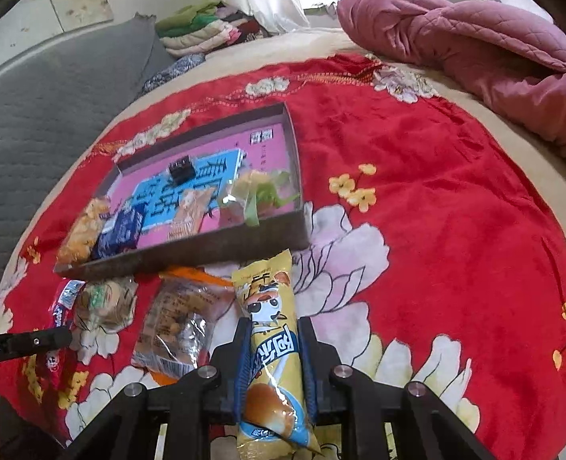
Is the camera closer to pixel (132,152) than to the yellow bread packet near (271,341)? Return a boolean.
False
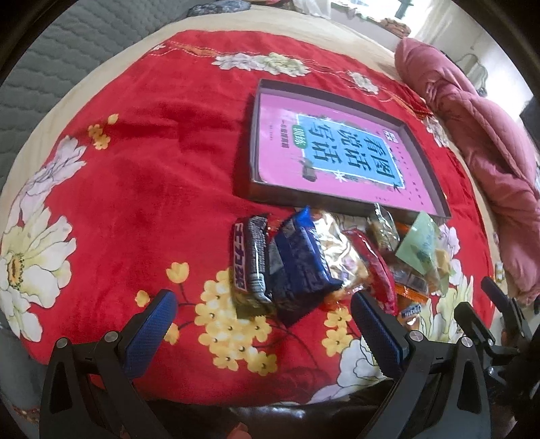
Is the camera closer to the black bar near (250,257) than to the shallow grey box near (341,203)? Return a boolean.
True
